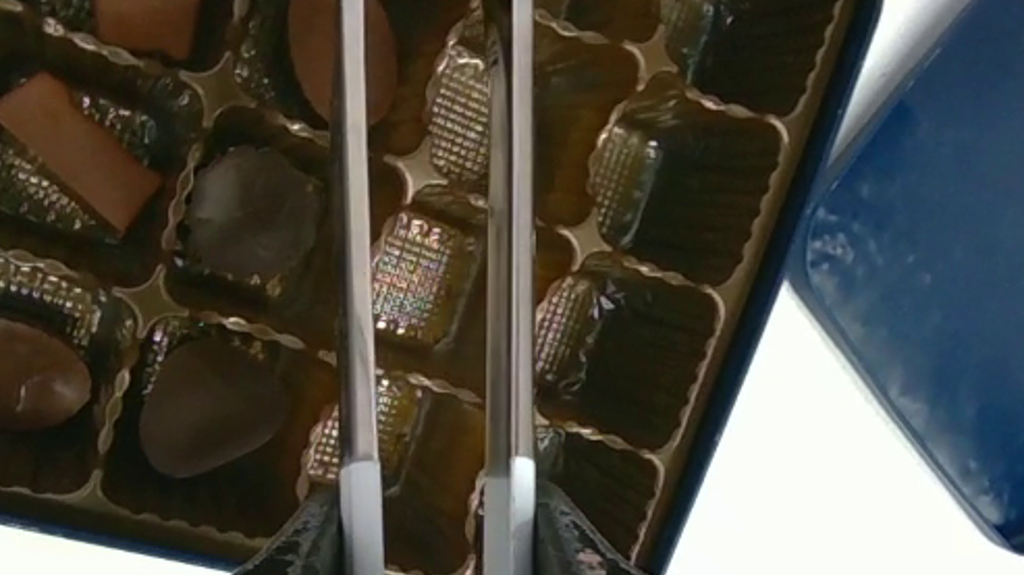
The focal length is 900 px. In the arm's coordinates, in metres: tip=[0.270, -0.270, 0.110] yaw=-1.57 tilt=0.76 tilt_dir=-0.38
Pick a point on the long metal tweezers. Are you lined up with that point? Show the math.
Long metal tweezers: pixel (362, 470)
Where the gripper would land if lowered vertically: (319, 397)
Error right in the picture: about -0.017 m (measured parallel to the ground, though from here the point appears right of the landing spot)
Error up in the picture: about 0.012 m (measured parallel to the ground, though from here the point appears below the landing spot)
Picture right, in the arm's axes = (cos(yaw), sin(yaw)) = (cos(-1.57), sin(-1.57)) = (0.001, -1.000)
Picture up, in the arm's axes = (-sin(yaw), cos(yaw)) = (1.000, 0.001)
Move = error right * picture right + error up * picture up = -0.017 * (0.001, -1.000) + 0.012 * (1.000, 0.001) = (0.012, 0.017) m
Target = tip + move = (0.270, -0.270) + (0.012, 0.017) = (0.282, -0.253) m
Length of the move = sqrt(0.012^2 + 0.017^2) = 0.021 m
Lined up (within 0.02 m)? 0.021 >= 0.02, so no
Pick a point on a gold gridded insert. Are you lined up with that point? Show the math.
Gold gridded insert: pixel (680, 102)
Where the gripper would land if lowered vertically: (319, 397)
Error right in the picture: about 0.084 m
Error up in the picture: about 0.075 m
Picture right, in the arm's axes = (cos(yaw), sin(yaw)) = (cos(-1.57), sin(-1.57)) = (0.001, -1.000)
Picture up, in the arm's axes = (-sin(yaw), cos(yaw)) = (1.000, 0.001)
Move = error right * picture right + error up * picture up = 0.084 * (0.001, -1.000) + 0.075 * (1.000, 0.001) = (0.075, -0.084) m
Target = tip + move = (0.270, -0.270) + (0.075, -0.084) = (0.345, -0.354) m
Length of the move = sqrt(0.075^2 + (-0.084)^2) = 0.113 m
Lined up (within 0.02 m)? 0.113 >= 0.02, so no
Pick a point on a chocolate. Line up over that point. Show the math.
Chocolate: pixel (1, 372)
Where the gripper would land if lowered vertically: (319, 397)
Error right in the picture: about -0.073 m
Error up in the picture: about 0.015 m
Picture right, in the arm's axes = (cos(yaw), sin(yaw)) = (cos(-1.57), sin(-1.57)) = (0.001, -1.000)
Picture up, in the arm's axes = (-sin(yaw), cos(yaw)) = (1.000, 0.001)
Move = error right * picture right + error up * picture up = -0.073 * (0.001, -1.000) + 0.015 * (1.000, 0.001) = (0.015, 0.073) m
Target = tip + move = (0.270, -0.270) + (0.015, 0.073) = (0.285, -0.197) m
Length of the move = sqrt(0.015^2 + 0.073^2) = 0.075 m
Lined up before moving (within 0.02 m)? 0.075 >= 0.02, so no
